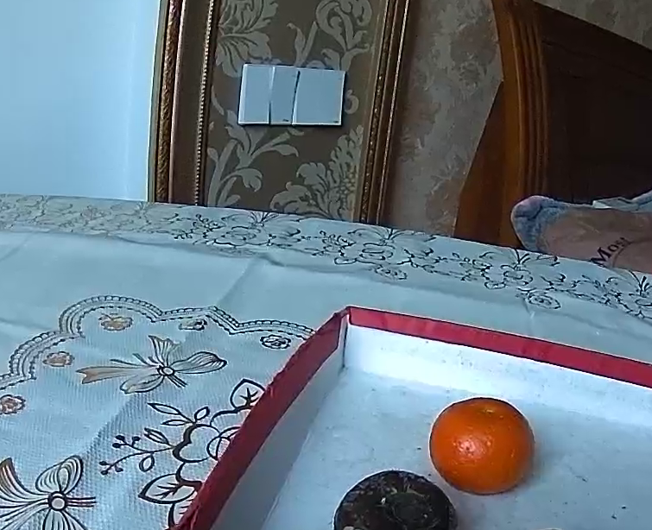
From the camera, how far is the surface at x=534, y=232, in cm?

111.7 cm

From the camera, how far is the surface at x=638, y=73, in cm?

138.3 cm

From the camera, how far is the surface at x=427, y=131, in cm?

119.3 cm

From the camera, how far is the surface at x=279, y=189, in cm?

100.0 cm

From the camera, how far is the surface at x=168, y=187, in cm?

88.8 cm

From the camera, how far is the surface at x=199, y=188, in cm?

92.3 cm

